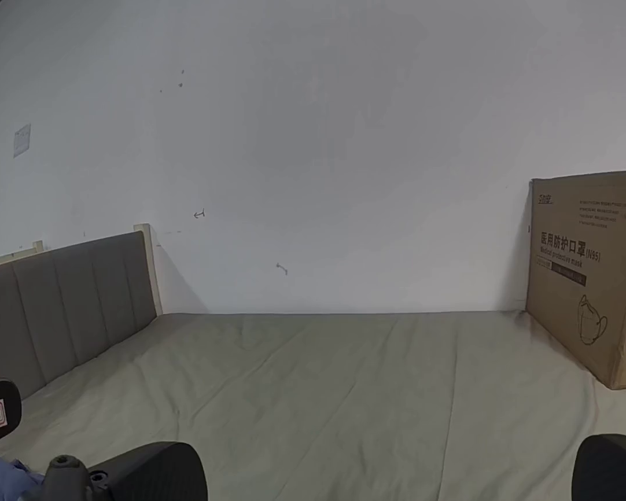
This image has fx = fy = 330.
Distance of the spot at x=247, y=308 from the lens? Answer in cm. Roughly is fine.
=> 128
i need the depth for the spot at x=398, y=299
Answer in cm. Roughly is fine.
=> 115
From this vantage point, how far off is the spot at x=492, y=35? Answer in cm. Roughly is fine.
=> 93
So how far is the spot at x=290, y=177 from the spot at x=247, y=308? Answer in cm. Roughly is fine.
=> 53
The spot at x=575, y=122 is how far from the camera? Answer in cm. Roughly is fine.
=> 91
